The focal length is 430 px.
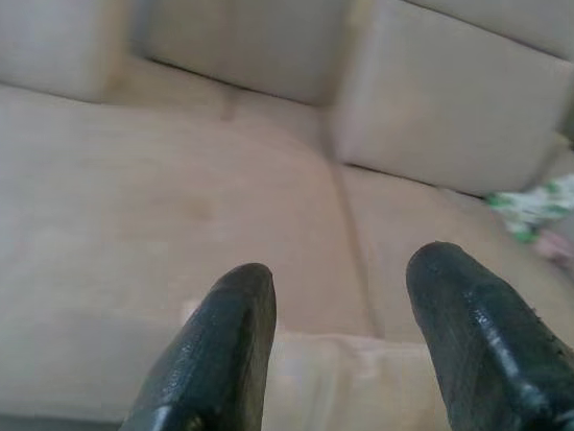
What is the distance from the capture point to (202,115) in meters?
1.08

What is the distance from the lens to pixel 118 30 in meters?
0.98

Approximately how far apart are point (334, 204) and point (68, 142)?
1.787ft

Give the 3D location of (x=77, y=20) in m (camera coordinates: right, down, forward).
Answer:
(-0.428, -0.400, 0.903)

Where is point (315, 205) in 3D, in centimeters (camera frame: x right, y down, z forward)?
(6.1, -2.1, 90.3)

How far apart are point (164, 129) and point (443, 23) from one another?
686mm

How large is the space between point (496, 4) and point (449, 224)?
0.53 metres

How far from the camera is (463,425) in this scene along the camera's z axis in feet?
0.23

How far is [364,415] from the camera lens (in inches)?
16.92

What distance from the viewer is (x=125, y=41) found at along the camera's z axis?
3.440 feet

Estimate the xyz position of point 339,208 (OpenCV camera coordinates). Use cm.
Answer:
(11.5, -1.5, 92.5)

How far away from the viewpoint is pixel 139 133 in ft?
3.02

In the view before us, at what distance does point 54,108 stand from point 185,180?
1.054ft

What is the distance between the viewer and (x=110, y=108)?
3.172 ft

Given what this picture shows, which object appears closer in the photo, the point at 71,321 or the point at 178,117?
the point at 71,321

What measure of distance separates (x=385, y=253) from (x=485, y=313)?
0.81 m

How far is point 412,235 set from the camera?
2.990 feet

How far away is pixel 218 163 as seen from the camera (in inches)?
36.12

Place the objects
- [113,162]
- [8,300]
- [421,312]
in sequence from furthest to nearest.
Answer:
[113,162] → [8,300] → [421,312]

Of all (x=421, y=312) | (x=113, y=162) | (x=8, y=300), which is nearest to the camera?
(x=421, y=312)

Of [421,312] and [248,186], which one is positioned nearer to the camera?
[421,312]

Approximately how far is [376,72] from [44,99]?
72.7 centimetres
